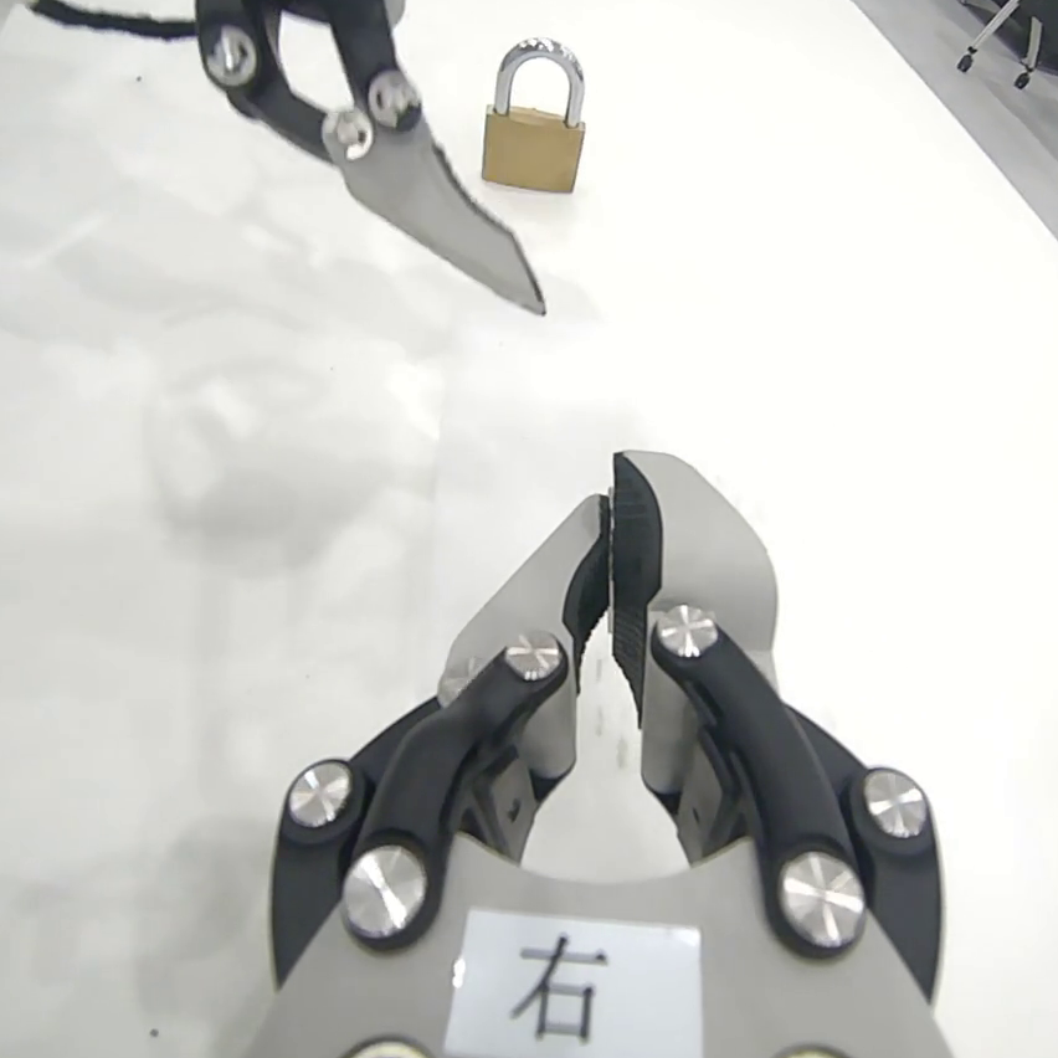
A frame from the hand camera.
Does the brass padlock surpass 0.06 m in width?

No.

